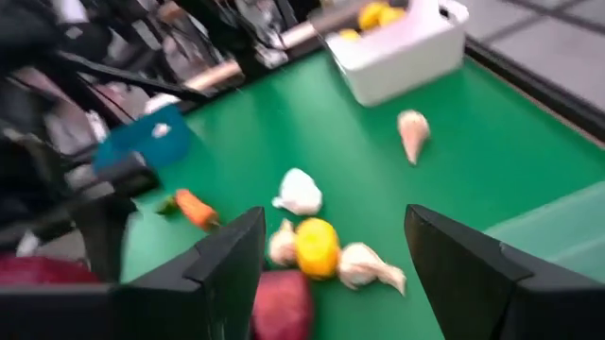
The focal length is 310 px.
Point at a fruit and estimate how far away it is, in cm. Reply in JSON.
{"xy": [391, 14], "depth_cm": 58.6}
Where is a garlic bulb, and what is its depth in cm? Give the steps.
Position in the image: (362, 267)
Edges: (339, 264), (402, 271)
Span in the image = sqrt((402 - 339)^2 + (271 - 264)^2) = 63 px
Real span ≈ 6.4 cm
Distance from the camera = focal length * real span / span in the image = 310 * 6.4 / 63 = 31.5 cm
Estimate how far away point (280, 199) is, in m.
0.441
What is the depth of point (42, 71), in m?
0.619
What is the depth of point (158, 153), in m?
0.622
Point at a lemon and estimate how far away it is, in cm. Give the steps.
Position in the image: (318, 248)
Edges: (317, 218), (317, 279)
Span in the image = 279 - 218 = 61 px
Real span ≈ 6.5 cm
Distance from the camera = focal length * real span / span in the image = 310 * 6.5 / 61 = 33.0 cm
